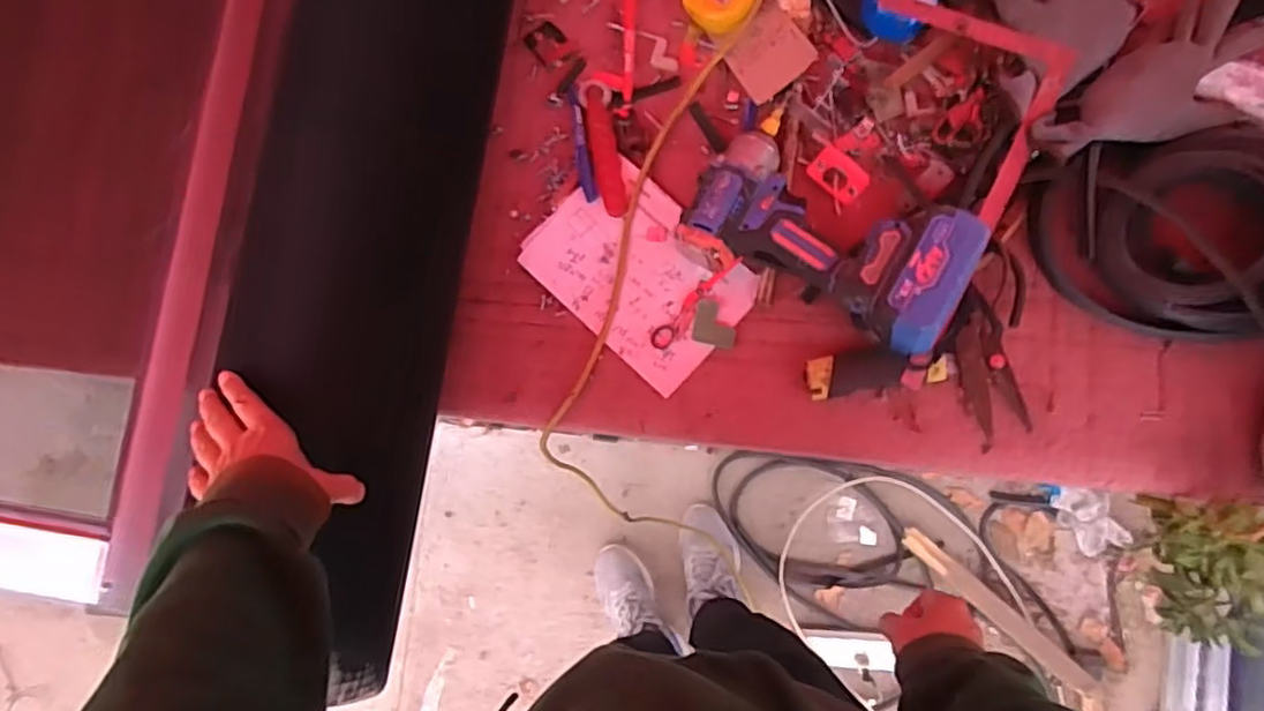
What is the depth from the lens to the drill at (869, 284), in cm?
65.1
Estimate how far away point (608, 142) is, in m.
0.73
